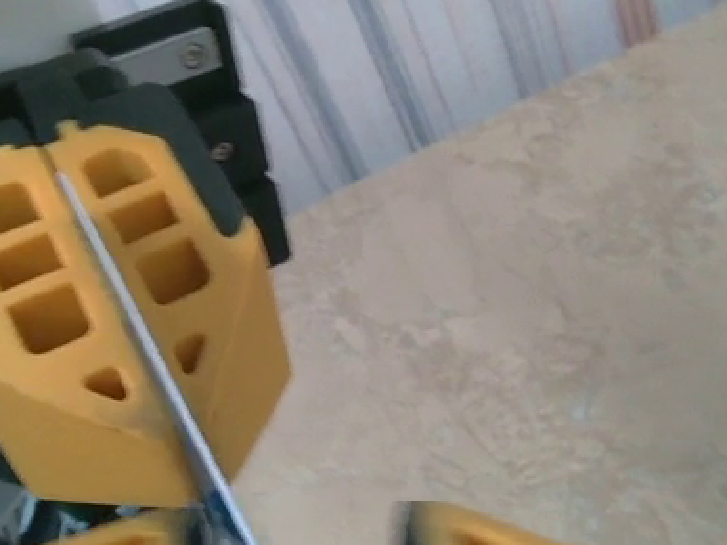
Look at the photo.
Input: Measure how far the surface at <605, 521> and the surface at <356, 381> are from each other. No need to be exact.
Output: Somewhere around 18 cm.
Input: Measure how far the surface at <351, 92> and the surface at <266, 343> are from each other. No need to be exact.
Output: Somewhere around 61 cm.
Input: Measure how far the surface at <636, 188> and the surface at <243, 448> are from each other. No need to be exact.
Output: Somewhere around 46 cm.
Input: Depth estimate for the surface at <266, 343>, please. No need to be exact.
Output: It's roughly 12 cm from the lens.
Input: Quick one: the surface at <636, 188> or the surface at <351, 92>, which is farther out from the camera?
Output: It's the surface at <351, 92>.
Input: how far away is the surface at <473, 81> from the camera in this shot
No need to be exact.
Output: Around 72 cm.
Input: Looking from the camera, how much further away is the surface at <605, 521> than the surface at <243, 448>? No need to be exact.
Output: Just about 24 cm.
